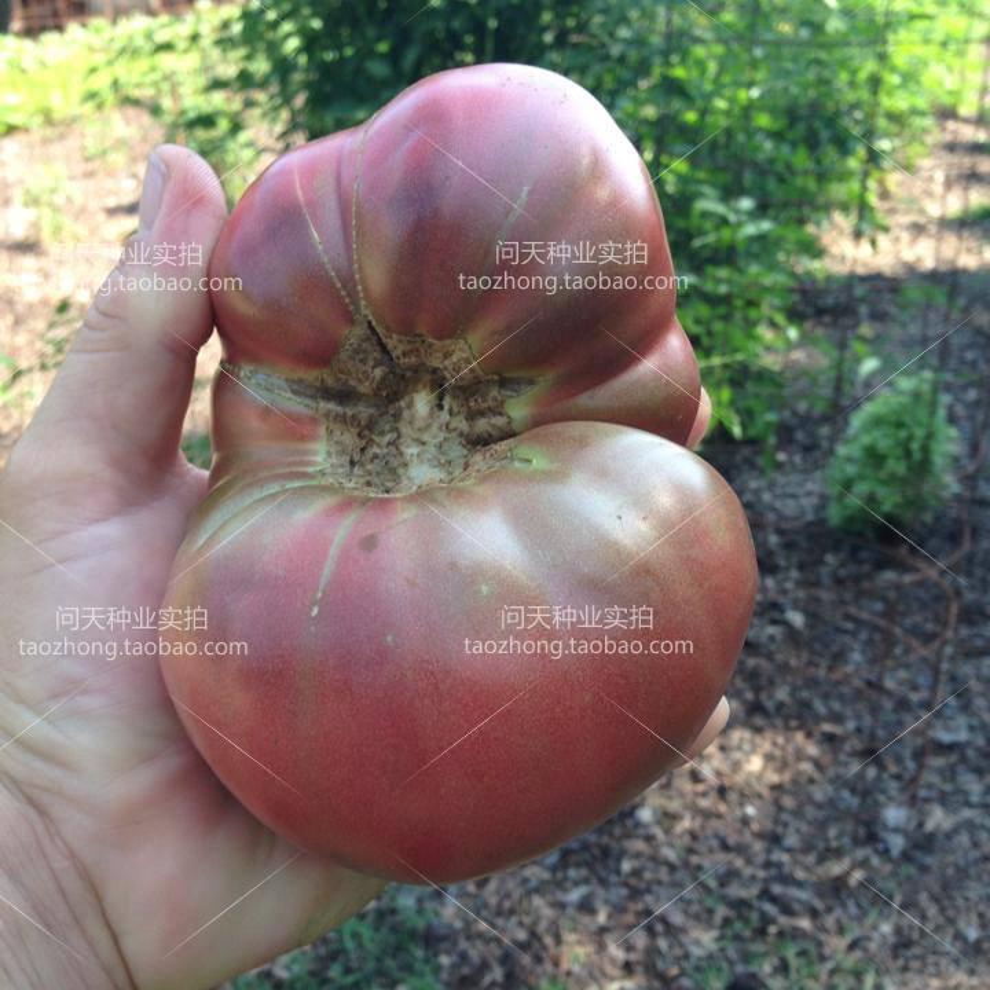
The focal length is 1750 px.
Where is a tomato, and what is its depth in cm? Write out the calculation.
Pixel: (454, 488)
Edges: (432, 879), (476, 70)
Size in the image = √((476 − 432)² + (879 − 70)²) = 810 px
True size ≈ 14.3 cm
Distance from the camera = focal length × true size / size in the image = 1750 × 14.3 / 810 = 30.9 cm
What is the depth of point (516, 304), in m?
0.321
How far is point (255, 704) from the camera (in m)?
0.298
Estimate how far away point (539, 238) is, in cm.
31.9
